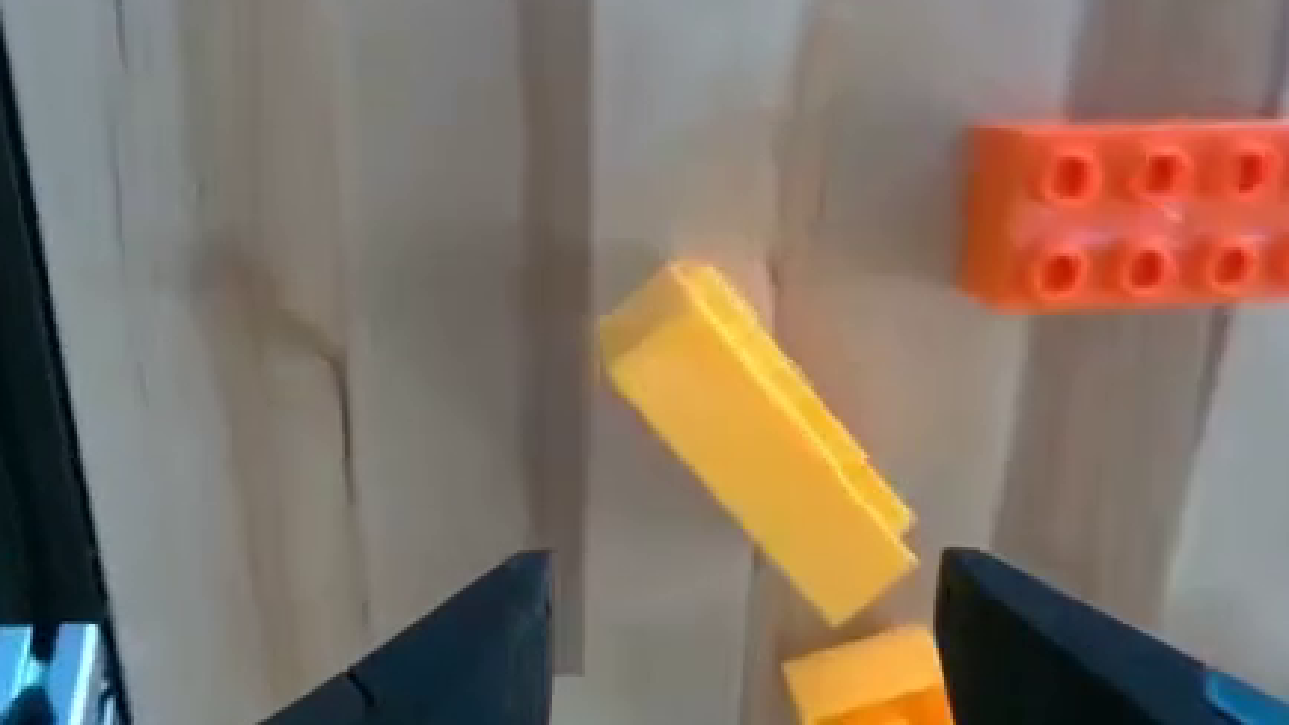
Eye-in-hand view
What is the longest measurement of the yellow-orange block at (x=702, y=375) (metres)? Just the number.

0.070

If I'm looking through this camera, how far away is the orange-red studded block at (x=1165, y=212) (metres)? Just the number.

0.165

